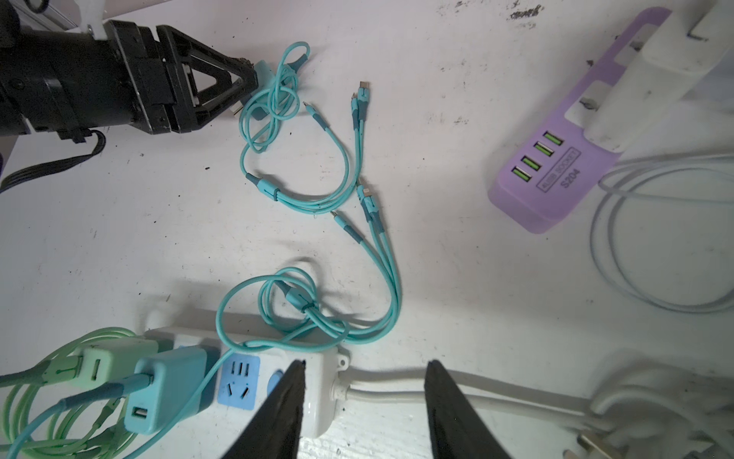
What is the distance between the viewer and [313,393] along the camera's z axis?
0.175 meters

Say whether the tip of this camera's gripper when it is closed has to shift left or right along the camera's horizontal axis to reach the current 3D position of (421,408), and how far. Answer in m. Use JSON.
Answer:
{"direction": "right", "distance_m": 0.040}

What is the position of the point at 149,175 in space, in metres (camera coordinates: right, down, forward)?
(-0.271, -0.058, 0.322)

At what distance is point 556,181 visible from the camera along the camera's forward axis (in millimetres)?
166

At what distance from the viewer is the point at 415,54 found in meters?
0.257

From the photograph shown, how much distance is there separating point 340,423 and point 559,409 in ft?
0.487

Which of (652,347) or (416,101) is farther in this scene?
(416,101)

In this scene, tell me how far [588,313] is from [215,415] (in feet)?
0.985

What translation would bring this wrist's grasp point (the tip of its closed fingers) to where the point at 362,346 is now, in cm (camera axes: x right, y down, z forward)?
(-0.2, 3.9, 10.9)

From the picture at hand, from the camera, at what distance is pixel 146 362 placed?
166 millimetres

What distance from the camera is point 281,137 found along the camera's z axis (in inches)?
10.96

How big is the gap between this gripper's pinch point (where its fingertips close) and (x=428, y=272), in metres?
0.121

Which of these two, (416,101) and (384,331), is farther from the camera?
(416,101)

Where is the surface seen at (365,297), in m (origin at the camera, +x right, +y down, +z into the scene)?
(0.000, 0.055, 0.212)

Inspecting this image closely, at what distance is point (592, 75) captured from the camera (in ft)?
0.575

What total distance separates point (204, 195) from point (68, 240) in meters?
0.219

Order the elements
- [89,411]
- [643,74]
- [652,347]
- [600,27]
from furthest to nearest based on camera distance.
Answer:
1. [89,411]
2. [600,27]
3. [652,347]
4. [643,74]

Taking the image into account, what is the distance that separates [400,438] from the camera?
181mm

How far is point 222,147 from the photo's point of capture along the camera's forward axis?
299 millimetres

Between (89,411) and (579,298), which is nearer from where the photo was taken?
(579,298)

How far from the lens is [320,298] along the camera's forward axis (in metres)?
0.222

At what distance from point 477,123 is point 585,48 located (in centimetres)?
10.2

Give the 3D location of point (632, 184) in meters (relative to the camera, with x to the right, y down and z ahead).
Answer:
(0.187, -0.027, 0.180)

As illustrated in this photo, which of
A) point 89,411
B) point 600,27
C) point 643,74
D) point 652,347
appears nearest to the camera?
point 643,74

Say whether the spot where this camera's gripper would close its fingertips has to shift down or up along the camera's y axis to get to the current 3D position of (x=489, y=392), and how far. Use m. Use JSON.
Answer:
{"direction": "down", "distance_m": 0.055}

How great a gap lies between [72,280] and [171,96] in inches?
11.47

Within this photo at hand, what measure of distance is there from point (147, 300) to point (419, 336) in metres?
0.285
